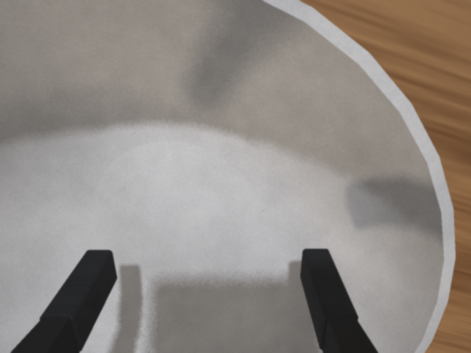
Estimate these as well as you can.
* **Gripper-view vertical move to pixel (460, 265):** down
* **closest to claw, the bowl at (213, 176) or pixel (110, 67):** bowl at (213, 176)
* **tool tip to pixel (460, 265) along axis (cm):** 3
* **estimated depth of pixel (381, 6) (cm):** 11
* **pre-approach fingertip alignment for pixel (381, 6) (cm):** right: 6 / up: 8
